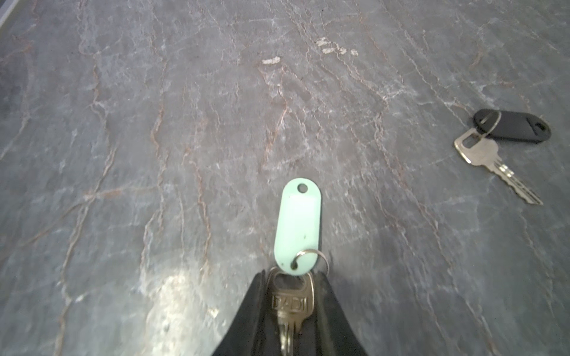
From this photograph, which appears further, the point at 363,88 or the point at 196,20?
the point at 196,20

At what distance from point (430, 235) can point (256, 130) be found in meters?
0.118

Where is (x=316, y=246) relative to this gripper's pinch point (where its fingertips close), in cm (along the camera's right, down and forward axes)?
(1.6, -1.4, 0.9)

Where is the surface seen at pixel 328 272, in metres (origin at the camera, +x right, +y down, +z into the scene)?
(0.021, 0.049, 0.102)

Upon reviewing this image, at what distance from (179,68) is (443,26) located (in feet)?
0.756

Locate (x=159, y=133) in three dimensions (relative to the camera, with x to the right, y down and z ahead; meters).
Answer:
(-0.086, -0.023, 0.134)

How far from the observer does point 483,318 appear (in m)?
0.094

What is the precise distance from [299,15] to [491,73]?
6.44 inches

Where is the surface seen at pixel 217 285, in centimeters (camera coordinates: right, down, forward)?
(-3.5, 5.3, 10.0)

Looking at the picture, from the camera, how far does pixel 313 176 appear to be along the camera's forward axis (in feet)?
0.401

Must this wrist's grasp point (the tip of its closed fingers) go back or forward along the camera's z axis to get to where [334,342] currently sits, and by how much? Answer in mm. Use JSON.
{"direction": "back", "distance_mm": 38}

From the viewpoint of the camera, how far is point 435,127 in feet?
0.448

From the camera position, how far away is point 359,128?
0.136 meters

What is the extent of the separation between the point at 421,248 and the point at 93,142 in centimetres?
20.9

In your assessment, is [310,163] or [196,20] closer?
[310,163]

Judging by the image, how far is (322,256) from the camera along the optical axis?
0.103m

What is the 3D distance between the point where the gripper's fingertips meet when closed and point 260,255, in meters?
0.019

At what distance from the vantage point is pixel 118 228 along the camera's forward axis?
0.362ft

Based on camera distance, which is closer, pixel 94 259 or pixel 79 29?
pixel 94 259

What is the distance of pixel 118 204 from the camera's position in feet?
0.380

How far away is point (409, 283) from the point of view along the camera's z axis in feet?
0.328

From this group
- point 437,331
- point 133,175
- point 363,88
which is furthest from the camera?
point 363,88

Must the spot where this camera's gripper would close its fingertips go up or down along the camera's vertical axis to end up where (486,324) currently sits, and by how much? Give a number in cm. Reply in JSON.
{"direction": "down", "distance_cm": 1.7}

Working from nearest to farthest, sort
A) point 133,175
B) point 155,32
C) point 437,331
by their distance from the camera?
1. point 437,331
2. point 133,175
3. point 155,32

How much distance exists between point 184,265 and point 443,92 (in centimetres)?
20.2

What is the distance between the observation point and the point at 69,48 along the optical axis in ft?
0.546
